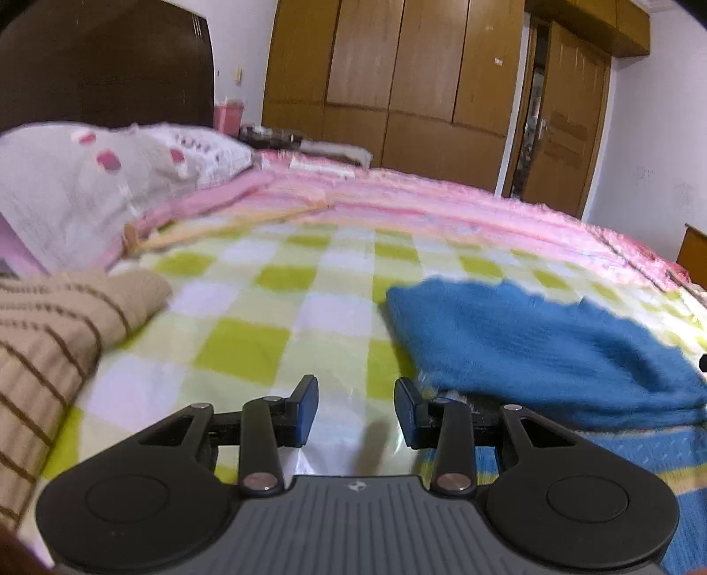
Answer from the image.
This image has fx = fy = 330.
How far does the camera sit from point <163, 534>? Roughly is fine.
=> About 39 mm.
What is the distance between point <163, 534> and point <349, 162>, measured point to point? Roughly is fine.
=> About 1346 mm.
Compute the depth of point <377, 149> in camera coordinates. Roughly is fine.
=> About 2012 mm.
please estimate depth for point <169, 189>
Roughly is fine.
=> About 414 mm.
Is point <349, 162> less than 900 mm away from where the picture was taken?
=> No.
What's the depth to point <400, 360>? Roughly is fine.
=> About 220 mm.
Depth of point <330, 60> from the viewer? Roughly is fine.
=> About 1707 mm.
Measure the straight-line distance from point <330, 60> to point <400, 360>. Roughly is fine.
=> About 2217 mm.
